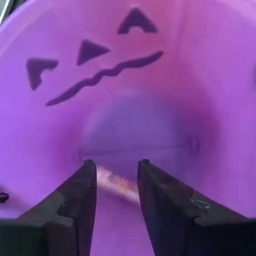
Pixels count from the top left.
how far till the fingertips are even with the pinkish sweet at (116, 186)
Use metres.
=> Approx. 0.091 m.
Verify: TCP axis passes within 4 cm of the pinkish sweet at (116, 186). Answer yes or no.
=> no
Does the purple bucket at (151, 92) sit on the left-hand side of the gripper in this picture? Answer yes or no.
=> no
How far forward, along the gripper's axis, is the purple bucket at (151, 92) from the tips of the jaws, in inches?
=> Something like 4.7 in.
